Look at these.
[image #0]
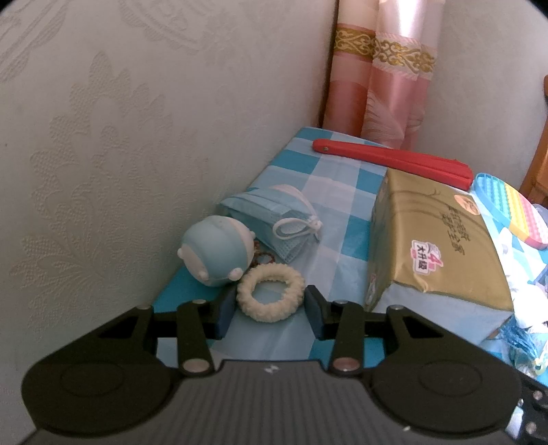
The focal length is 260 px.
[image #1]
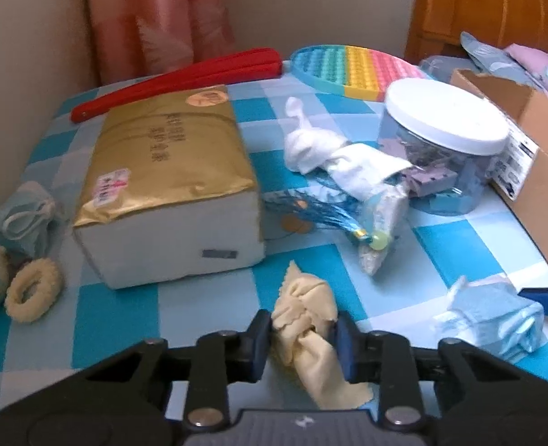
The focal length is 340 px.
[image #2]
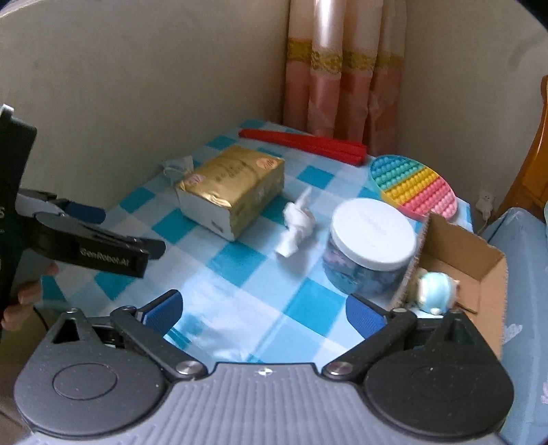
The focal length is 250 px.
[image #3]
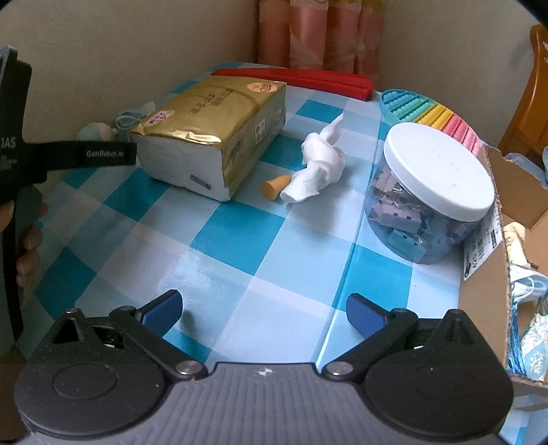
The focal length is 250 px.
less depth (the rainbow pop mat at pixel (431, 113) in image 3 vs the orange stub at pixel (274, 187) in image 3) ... the orange stub
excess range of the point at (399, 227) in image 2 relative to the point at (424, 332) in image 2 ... 19 cm
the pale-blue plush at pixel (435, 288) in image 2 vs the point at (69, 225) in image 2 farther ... the pale-blue plush at pixel (435, 288) in image 2
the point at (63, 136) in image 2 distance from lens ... 26 cm
